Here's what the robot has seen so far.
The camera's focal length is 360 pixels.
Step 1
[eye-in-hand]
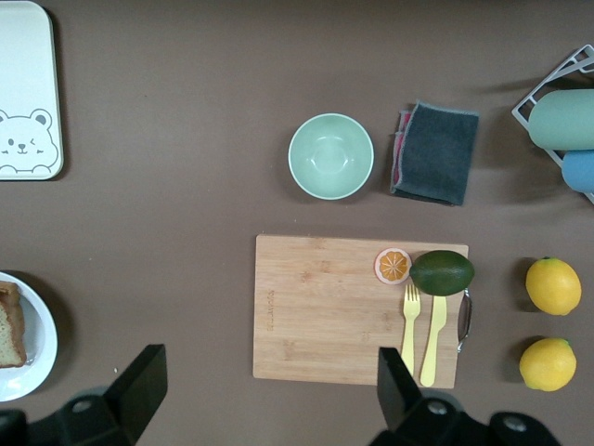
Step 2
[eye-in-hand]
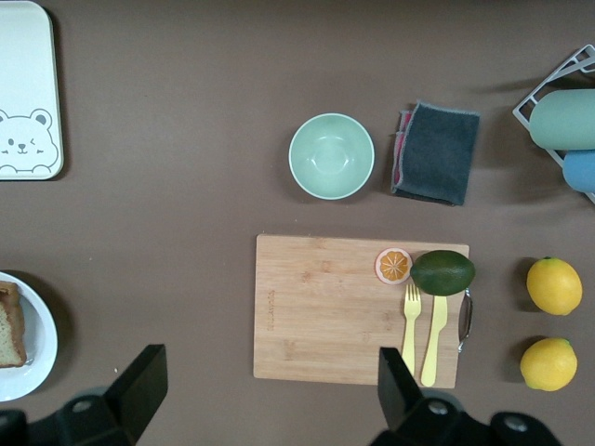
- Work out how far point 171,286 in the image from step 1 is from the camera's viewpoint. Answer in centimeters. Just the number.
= 59.4
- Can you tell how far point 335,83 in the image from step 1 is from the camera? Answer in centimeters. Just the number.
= 54.8
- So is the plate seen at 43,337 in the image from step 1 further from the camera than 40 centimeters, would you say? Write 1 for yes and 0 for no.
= 1
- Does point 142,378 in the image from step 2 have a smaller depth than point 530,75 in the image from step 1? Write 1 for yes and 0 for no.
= 1
